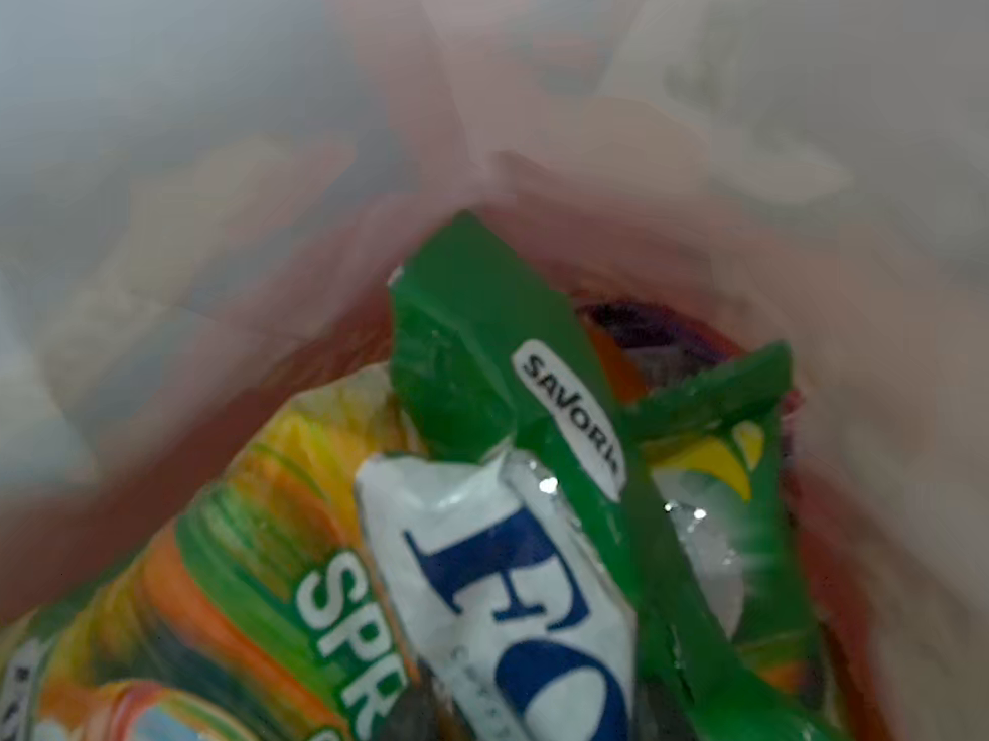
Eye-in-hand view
Which gripper-frame move puts the fingers right at the striped many-coloured packet at 167,652?
Left by 4.9 centimetres, up by 1.0 centimetres, forward by 0.4 centimetres.

In 3D, how far are the fingertips from the white packet at 525,599?
About 2.2 centimetres.

